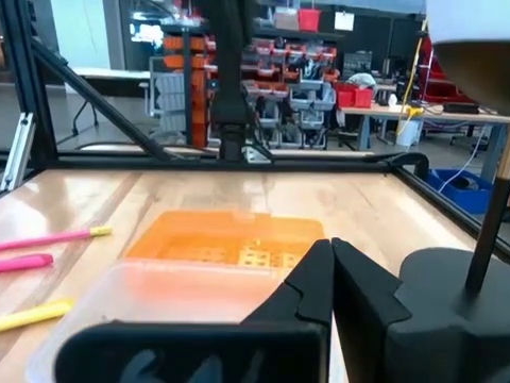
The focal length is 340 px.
<question>Closer to the jaws, the pink pen at pixel (33,261) or is it the yellow highlighter at pixel (52,310)? Answer in JSON.</question>
<answer>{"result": "yellow highlighter"}</answer>
